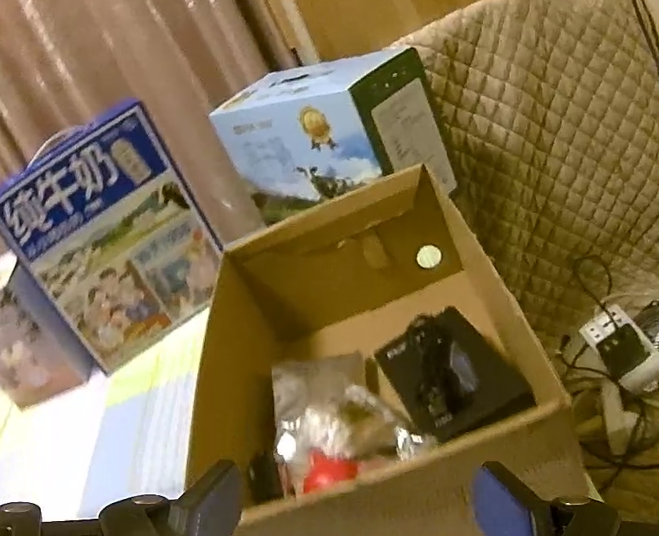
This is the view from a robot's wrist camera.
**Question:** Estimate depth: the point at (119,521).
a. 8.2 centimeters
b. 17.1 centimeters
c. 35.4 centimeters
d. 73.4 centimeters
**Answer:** a. 8.2 centimeters

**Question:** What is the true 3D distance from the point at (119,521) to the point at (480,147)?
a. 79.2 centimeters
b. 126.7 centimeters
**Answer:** a. 79.2 centimeters

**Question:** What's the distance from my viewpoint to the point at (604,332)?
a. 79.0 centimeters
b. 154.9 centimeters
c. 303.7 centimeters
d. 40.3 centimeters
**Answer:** a. 79.0 centimeters

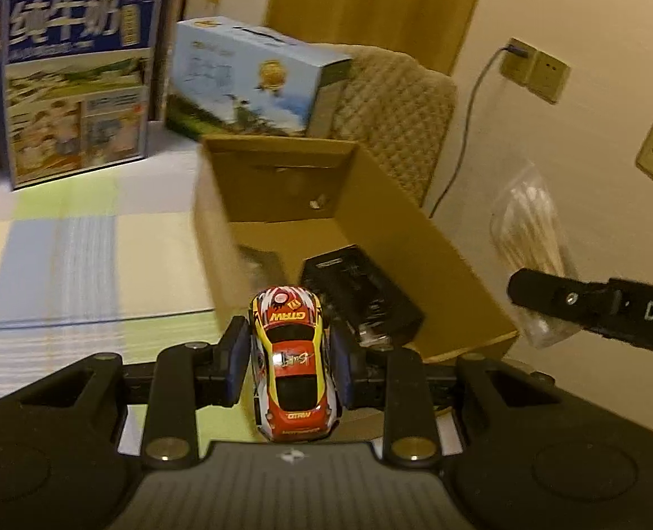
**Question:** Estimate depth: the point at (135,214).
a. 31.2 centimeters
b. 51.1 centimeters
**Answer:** b. 51.1 centimeters

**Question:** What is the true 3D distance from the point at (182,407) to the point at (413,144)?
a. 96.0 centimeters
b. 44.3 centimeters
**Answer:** a. 96.0 centimeters

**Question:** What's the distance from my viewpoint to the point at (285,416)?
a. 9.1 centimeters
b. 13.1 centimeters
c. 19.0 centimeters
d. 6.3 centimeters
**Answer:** b. 13.1 centimeters

